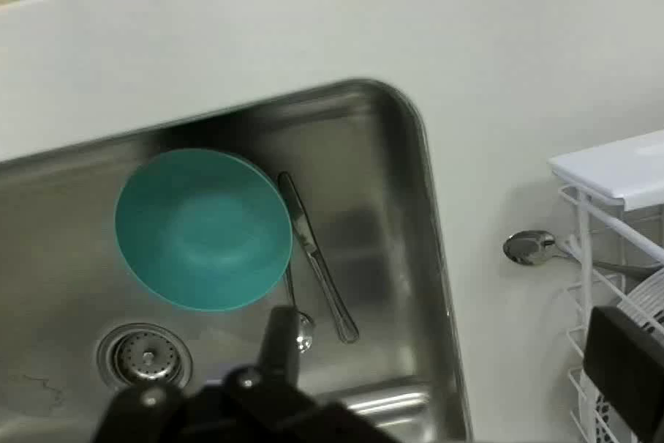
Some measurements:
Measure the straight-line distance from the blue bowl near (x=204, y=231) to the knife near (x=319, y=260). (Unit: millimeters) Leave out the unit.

132

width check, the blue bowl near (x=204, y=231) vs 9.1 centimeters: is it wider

Yes

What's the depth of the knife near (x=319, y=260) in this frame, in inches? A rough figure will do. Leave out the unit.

24

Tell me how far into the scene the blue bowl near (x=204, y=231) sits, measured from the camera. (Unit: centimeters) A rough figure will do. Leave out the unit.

59

